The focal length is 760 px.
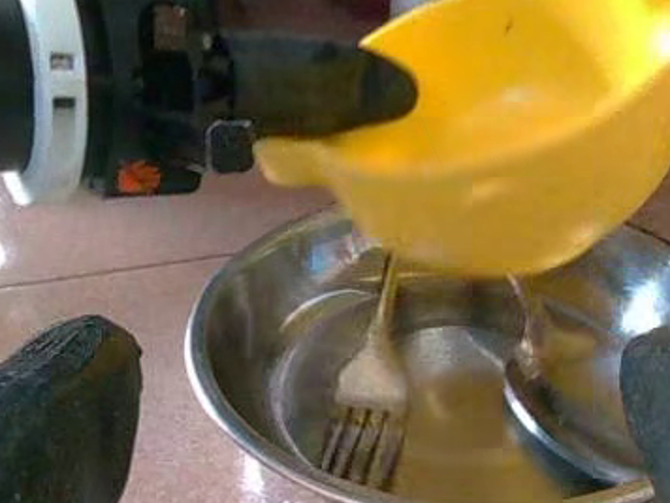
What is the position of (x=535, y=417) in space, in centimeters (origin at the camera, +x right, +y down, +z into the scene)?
(6.1, 5.1, 22.2)

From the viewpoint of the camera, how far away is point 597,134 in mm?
168

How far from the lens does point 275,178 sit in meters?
0.222

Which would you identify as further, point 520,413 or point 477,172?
point 520,413

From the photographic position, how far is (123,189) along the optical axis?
191mm

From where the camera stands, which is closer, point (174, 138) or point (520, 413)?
point (174, 138)

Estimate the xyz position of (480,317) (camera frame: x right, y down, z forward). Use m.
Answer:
(0.053, 0.024, 0.268)

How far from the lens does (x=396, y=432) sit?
22.7 cm

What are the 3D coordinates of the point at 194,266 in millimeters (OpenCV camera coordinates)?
(-61, 7, 326)

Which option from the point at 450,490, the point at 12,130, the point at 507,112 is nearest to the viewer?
the point at 12,130

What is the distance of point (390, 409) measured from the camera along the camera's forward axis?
0.235 m

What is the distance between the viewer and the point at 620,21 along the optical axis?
0.746 ft

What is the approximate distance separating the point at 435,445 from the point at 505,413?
0.027 m

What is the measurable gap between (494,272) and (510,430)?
0.055 meters

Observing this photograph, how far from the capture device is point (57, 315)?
30.4 cm

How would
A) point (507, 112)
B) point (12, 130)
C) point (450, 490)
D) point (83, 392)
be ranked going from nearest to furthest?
point (83, 392), point (12, 130), point (450, 490), point (507, 112)

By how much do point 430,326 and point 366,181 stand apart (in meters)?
0.096

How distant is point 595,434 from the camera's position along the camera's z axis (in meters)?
0.219

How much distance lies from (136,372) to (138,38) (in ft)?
0.341

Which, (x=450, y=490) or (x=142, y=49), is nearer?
(x=142, y=49)

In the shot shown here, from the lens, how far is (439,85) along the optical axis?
0.255 metres

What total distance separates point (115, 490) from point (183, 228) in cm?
27.7

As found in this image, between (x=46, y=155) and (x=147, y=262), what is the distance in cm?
16.3
